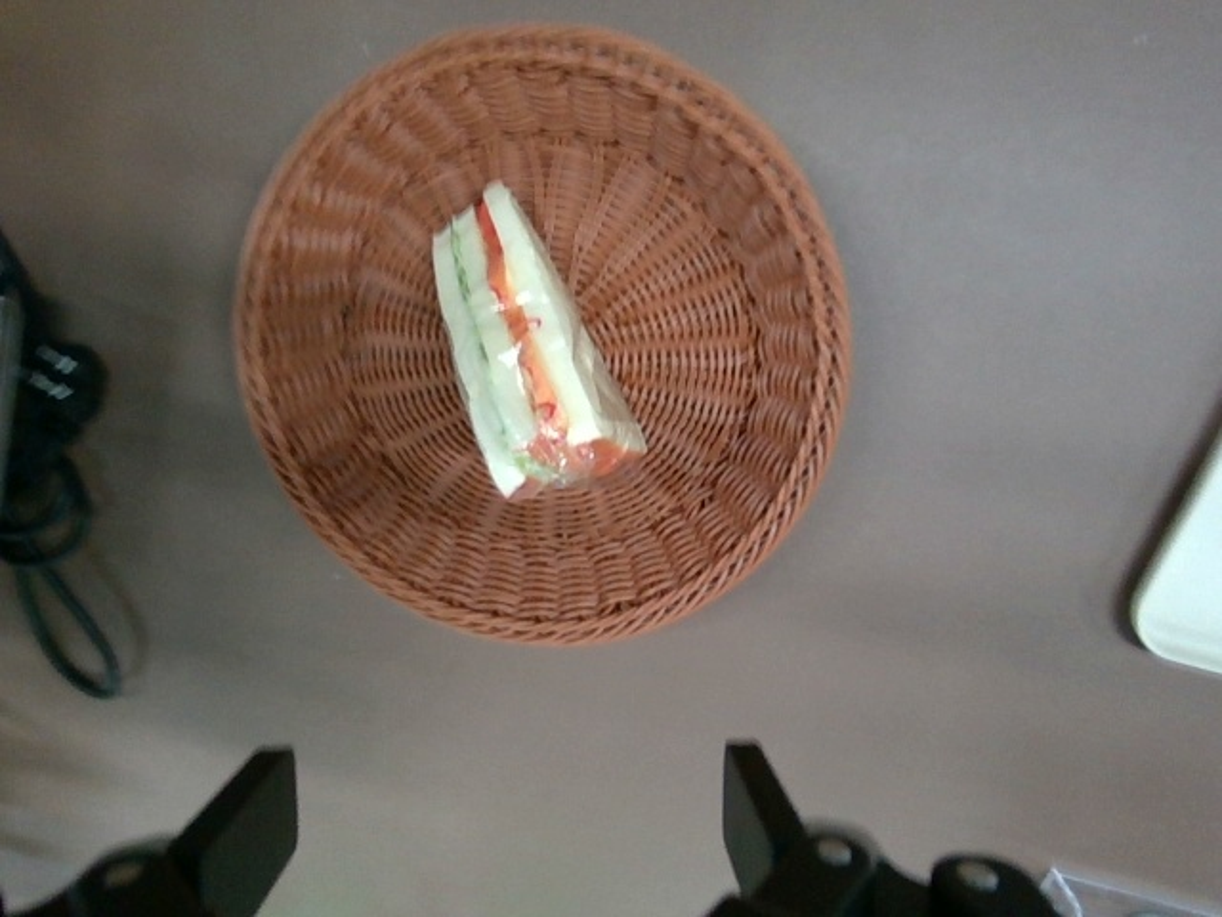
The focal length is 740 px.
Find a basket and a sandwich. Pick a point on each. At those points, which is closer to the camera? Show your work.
Basket: pixel (724, 440), depth ≈ 40.1 cm
Sandwich: pixel (526, 344), depth ≈ 29.7 cm
Depths: 29.7 < 40.1
Closer: sandwich
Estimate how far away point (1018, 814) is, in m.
0.477
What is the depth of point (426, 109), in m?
0.336
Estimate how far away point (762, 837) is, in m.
0.117
